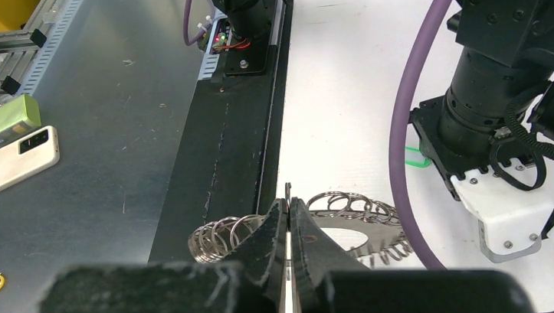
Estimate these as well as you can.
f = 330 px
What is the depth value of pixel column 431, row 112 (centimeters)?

30.4

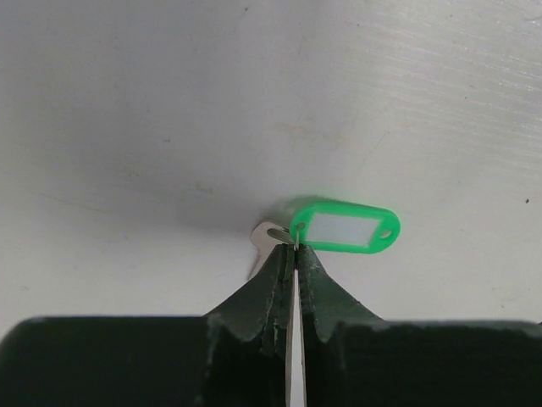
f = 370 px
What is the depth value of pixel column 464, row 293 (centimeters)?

19.9

